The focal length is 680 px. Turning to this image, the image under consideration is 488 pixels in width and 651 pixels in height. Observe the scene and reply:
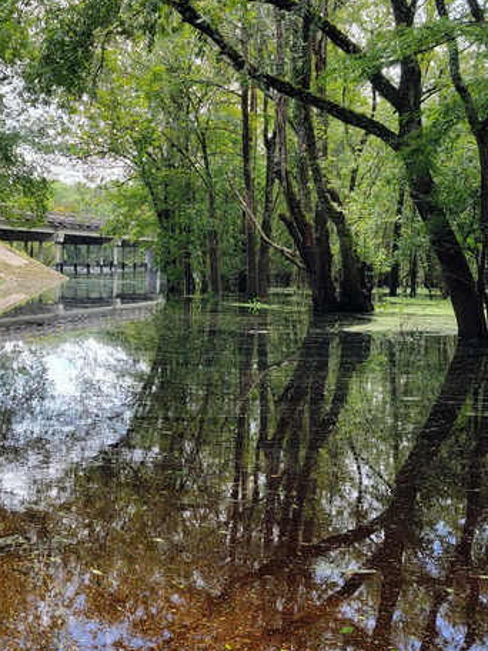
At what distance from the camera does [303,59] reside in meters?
12.0

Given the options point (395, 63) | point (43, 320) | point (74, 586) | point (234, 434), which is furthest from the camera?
point (43, 320)

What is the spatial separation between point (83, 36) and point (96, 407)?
14.9ft

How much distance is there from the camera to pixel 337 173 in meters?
18.9

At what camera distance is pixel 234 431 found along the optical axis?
5598 millimetres

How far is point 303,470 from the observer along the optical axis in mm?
4605

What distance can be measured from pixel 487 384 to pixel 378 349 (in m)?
3.66

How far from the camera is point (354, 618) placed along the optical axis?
106 inches

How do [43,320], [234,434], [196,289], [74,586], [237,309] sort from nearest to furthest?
[74,586] → [234,434] → [43,320] → [237,309] → [196,289]

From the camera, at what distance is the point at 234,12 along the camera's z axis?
15872 millimetres

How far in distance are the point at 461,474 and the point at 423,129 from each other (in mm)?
6937

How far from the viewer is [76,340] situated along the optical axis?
11932mm

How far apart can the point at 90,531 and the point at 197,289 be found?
3501 cm

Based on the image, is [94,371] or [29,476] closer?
[29,476]

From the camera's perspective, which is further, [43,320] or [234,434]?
[43,320]

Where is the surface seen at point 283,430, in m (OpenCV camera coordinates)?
(0.31, 0.86, 5.71)

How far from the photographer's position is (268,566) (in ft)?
10.2

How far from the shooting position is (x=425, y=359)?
1064 cm

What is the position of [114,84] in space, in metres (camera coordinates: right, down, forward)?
(-4.37, -8.14, 22.33)

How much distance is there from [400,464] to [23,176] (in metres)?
19.4

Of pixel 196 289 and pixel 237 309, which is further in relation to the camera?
pixel 196 289

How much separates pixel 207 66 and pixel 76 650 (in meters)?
21.6

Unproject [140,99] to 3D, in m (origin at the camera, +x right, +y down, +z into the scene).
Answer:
(-3.59, -7.85, 23.00)
